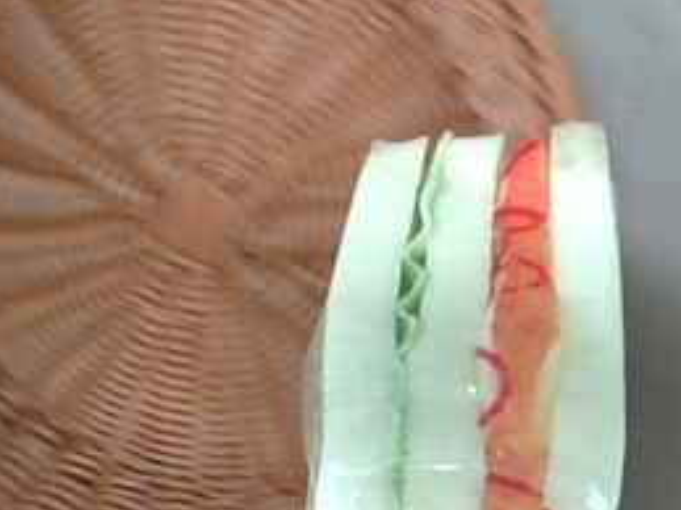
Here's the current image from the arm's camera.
**Question:** What is the depth value of the basket near column 72, row 248? Measure in centimetres. Digits only.
**Answer:** 41.8

**Question:** Estimate how far from the lens the sandwich near column 458, row 456 is. Measure in centimetres. Digits only.
**Answer:** 14.7

**Question:** I want to know how far the surface at column 448, row 279 is from the camera. Measure in centimetres. Digits only.
**Answer:** 16.9

**Question:** Guess how far the surface at column 645, row 248 is from the lens. Measure in centimetres. Digits only.
**Answer:** 37.0

**Question:** Could you estimate how far the surface at column 390, row 67 is from the camera? Measure in centimetres. Digits only.
**Answer:** 37.4

**Question:** Which is closer to where the photo was taken from, the surface at column 311, row 403 or the surface at column 235, row 6?
**Answer:** surface at column 311, row 403

